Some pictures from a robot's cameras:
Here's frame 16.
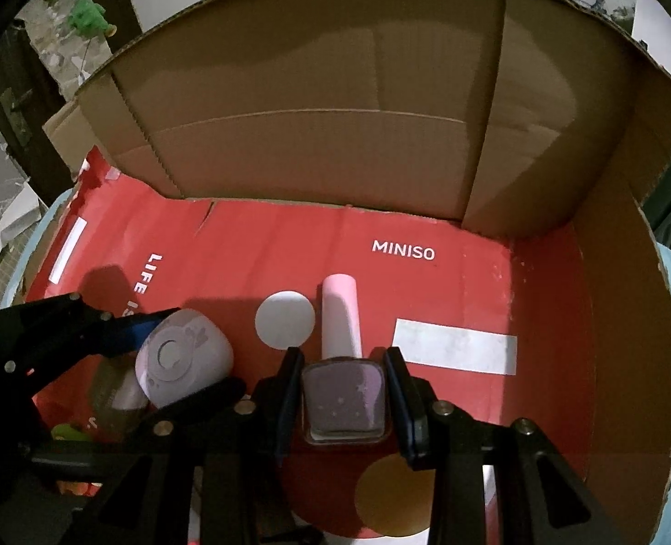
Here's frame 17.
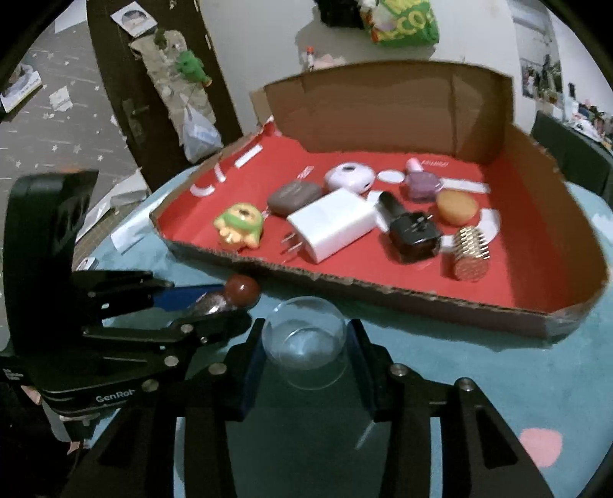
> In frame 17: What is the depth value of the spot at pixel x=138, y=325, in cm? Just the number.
18.3
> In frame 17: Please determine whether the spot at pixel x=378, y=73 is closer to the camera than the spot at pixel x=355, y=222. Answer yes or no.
no
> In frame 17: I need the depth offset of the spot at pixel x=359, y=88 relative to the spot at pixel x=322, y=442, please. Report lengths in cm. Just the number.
14.8
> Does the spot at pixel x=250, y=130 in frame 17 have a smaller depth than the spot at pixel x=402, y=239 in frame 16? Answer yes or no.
no
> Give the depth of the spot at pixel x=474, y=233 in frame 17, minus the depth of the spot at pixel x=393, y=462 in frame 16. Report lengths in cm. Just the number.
4.3
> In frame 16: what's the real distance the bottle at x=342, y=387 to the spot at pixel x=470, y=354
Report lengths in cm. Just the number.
6.5
